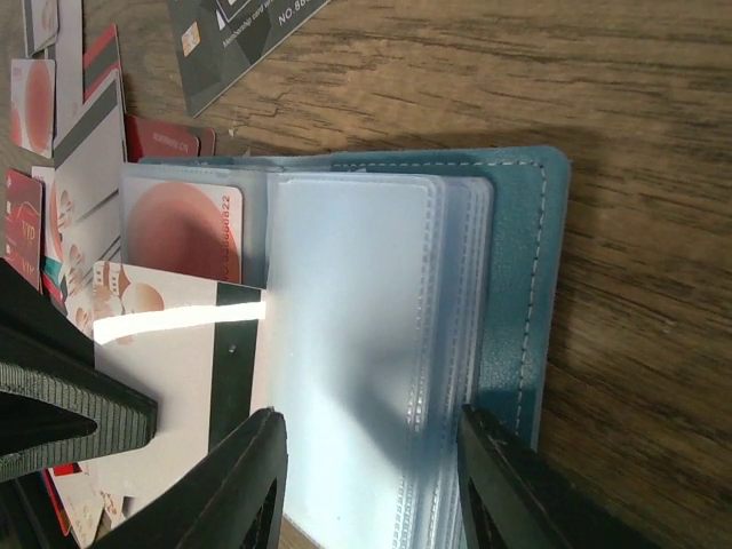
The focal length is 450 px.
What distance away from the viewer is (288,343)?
0.400 ft

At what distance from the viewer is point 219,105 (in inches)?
6.12

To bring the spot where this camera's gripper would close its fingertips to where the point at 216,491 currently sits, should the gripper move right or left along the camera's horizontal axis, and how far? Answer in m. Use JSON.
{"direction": "left", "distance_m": 0.022}

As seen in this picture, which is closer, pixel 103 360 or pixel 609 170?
pixel 609 170

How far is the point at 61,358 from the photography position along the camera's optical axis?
0.427 feet

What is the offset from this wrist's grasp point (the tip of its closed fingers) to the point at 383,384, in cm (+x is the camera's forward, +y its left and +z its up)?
(0.6, -0.3, 1.0)

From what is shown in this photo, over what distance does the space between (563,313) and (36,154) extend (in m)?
0.320

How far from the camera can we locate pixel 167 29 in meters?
0.174

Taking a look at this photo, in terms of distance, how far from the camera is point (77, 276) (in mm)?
231

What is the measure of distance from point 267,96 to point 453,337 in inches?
3.81

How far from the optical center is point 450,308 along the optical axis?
0.301 ft

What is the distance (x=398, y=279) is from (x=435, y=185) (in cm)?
2.1

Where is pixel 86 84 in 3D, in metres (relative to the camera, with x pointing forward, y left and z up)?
(0.223, 0.140, 0.096)

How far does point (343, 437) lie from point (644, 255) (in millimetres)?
78

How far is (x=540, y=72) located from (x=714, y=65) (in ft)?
0.092

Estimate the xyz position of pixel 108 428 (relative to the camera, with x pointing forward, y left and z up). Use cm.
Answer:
(13.4, 7.7, -4.7)

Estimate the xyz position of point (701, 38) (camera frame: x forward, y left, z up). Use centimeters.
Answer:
(7.3, -5.5, 3.9)

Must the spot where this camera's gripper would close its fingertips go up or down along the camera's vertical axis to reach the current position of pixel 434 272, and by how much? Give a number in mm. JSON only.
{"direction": "up", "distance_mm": 35}

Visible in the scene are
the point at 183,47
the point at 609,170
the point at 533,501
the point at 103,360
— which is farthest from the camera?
the point at 183,47

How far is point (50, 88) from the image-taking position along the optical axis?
0.250 metres

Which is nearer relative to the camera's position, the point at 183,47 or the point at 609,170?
the point at 609,170

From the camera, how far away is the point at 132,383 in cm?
13.8

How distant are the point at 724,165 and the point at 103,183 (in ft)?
0.737

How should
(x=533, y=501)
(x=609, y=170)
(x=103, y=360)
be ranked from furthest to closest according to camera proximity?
1. (x=103, y=360)
2. (x=609, y=170)
3. (x=533, y=501)

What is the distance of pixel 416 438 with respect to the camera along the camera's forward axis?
0.314ft

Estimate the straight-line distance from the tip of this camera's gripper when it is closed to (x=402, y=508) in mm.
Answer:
20
